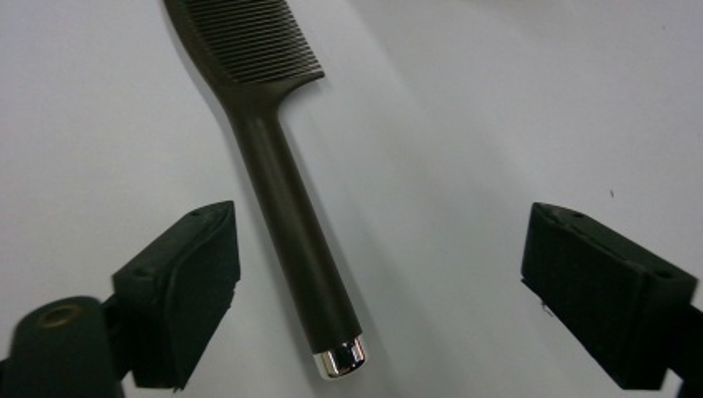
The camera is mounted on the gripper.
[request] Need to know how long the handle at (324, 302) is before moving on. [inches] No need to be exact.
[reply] 4
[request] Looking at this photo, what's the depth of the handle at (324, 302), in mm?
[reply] 131
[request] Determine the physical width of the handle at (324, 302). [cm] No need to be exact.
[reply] 2
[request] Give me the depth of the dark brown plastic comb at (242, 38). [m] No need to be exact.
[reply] 0.16
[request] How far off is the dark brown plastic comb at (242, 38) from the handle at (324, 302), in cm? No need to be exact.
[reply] 12
